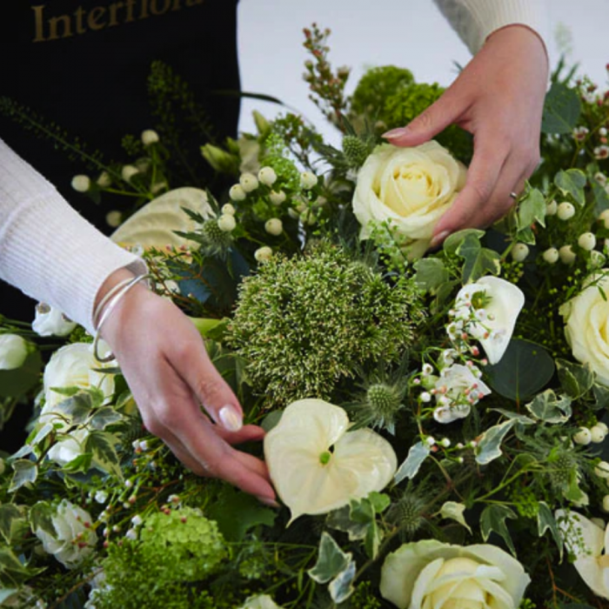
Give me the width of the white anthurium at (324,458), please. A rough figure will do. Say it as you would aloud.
Eighty-one millimetres
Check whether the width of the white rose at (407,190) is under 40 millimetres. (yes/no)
No
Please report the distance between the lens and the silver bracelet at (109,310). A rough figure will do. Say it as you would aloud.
Seven hundred forty-three millimetres
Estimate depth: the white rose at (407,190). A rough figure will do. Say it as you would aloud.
Eight hundred fifteen millimetres
